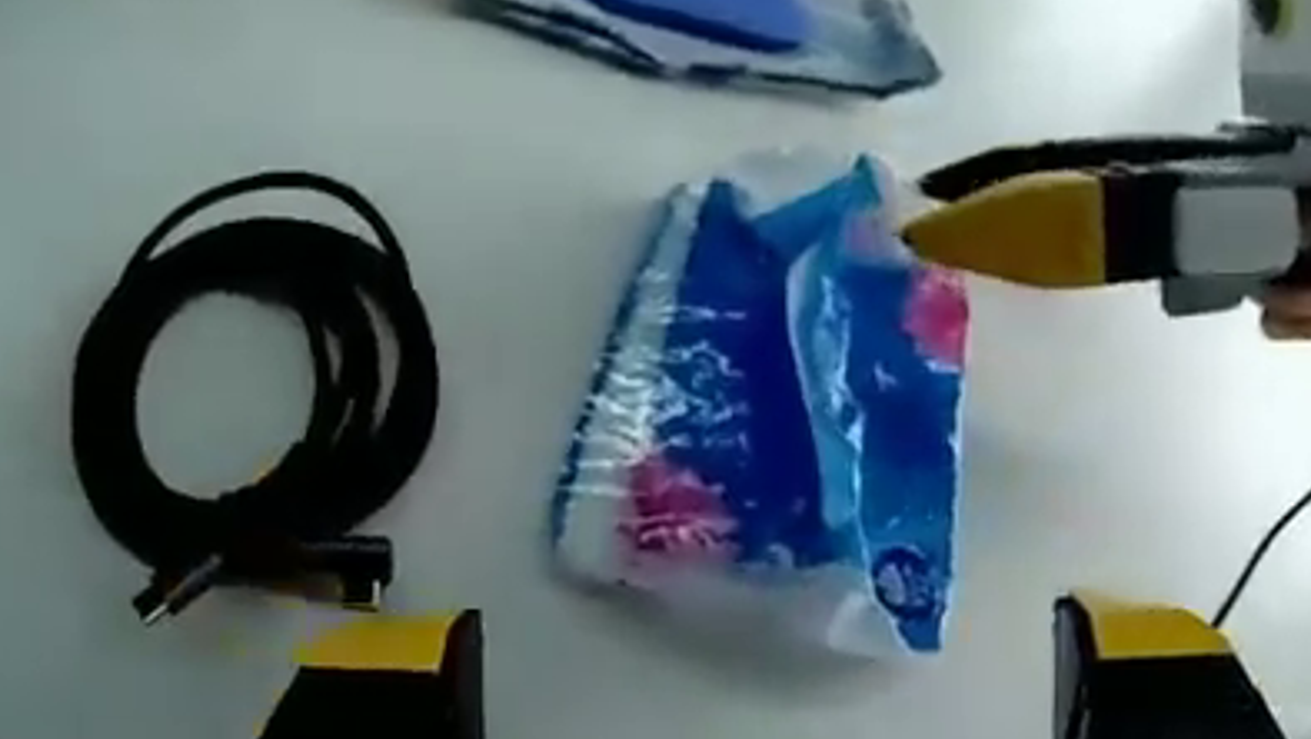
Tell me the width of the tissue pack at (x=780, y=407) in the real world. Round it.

4 in

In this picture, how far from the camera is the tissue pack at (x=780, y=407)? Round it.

7 in

